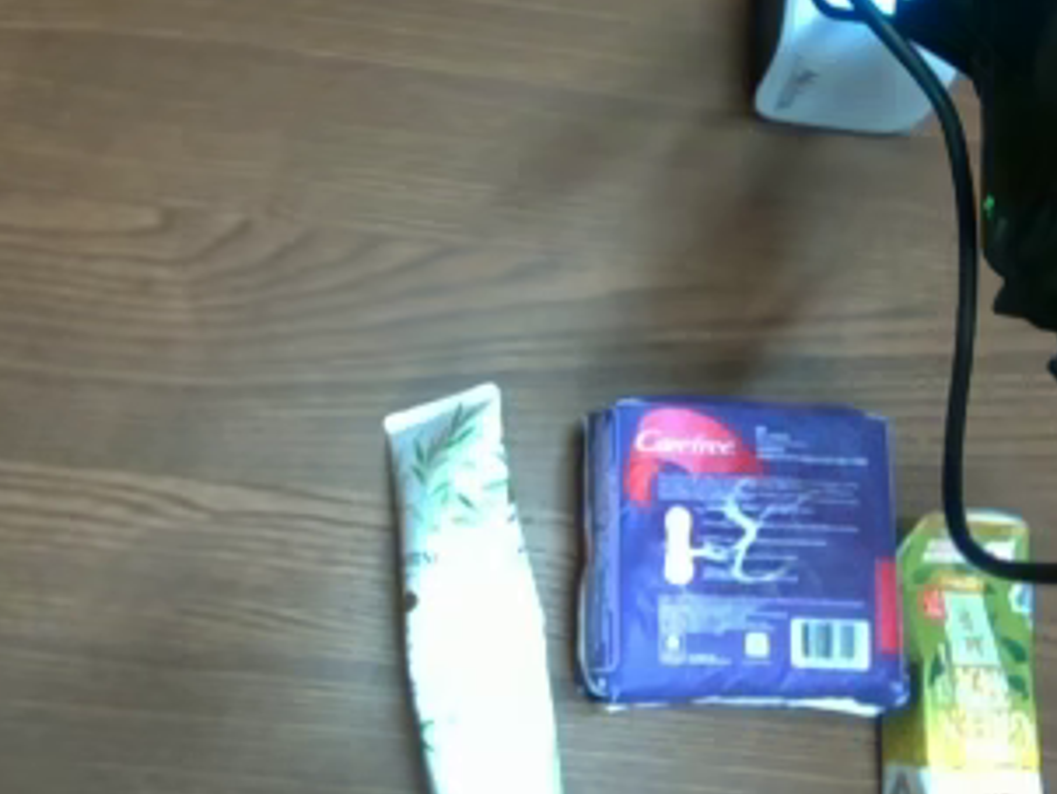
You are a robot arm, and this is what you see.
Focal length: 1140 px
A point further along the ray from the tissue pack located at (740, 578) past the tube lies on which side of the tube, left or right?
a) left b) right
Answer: a
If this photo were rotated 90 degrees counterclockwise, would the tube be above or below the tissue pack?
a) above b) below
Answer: b
